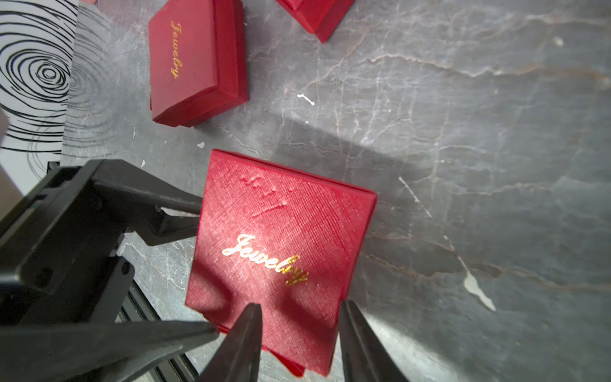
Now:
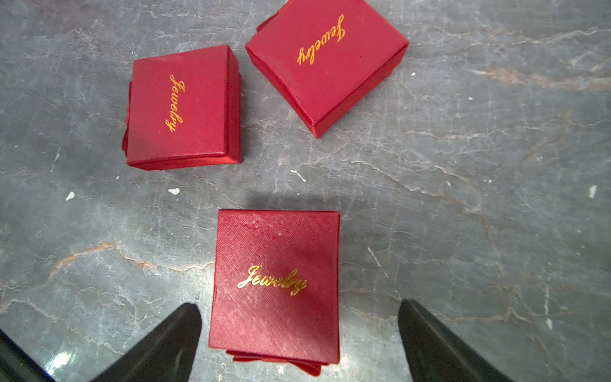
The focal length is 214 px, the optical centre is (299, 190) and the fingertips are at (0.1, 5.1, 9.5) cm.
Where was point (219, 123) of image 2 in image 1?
[207, 55]
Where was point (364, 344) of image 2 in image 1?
[396, 307]
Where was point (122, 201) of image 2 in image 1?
[170, 162]
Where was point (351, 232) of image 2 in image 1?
[373, 159]
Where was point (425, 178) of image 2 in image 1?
[503, 47]
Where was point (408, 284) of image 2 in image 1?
[466, 227]
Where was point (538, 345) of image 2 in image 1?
out of view
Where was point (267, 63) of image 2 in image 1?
out of view
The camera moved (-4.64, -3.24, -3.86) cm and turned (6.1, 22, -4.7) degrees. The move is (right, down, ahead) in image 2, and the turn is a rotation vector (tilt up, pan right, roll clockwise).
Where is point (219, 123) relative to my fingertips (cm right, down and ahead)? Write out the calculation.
In image 1: (207, 55)
Lens distortion: small
Without the rotation = (207, 55) rotated by (-6.1, -22, 4.7) degrees = (111, 42)
Parallax in x = 111 − 219 = -108 px
Pixels from centre = 111 − 299 = -188 px
Depth = (focal length × move right − pixels from centre × move ahead) / parallax = (214 × (-4.64) − (-188) × (-3.86)) / (-108) = (-992.96 − 725.68) / (-108) = -1718.64 / (-108) = 15.9 cm
Right of the camera ≈ -6.0 cm
Down from the camera ≈ -4.7 cm
Offset = (right, down, depth) − fingertips = (-6.0, -4.7, 15.9) − (0.1, 5.1, 9.5) = (-6.1, -9.8, 6.4) cm
Between the fingers? no
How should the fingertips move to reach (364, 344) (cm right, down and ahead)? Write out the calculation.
In image 1: (396, 307)
Lens distortion: small
Without the rotation = (396, 307) rotated by (-6.1, -22, 4.7) degrees = (301, 331)
Parallax in x = 301 − 364 = -63 px
Pixels from centre = 301 − 299 = 2 px
Depth = (focal length × move right − pixels from centre × move ahead) / parallax = (214 × (-4.64) − 2 × (-3.86)) / (-63) = (-992.96 − (-7.72)) / (-63) = -985.24 / (-63) = 15.6 cm
Right of the camera ≈ 4.8 cm
Down from the camera ≈ 10.6 cm
Offset = (right, down, depth) − fingertips = (4.8, 10.6, 15.6) − (0.1, 5.1, 9.5) = (4.7, 5.5, 6.1) cm
Between the fingers? no
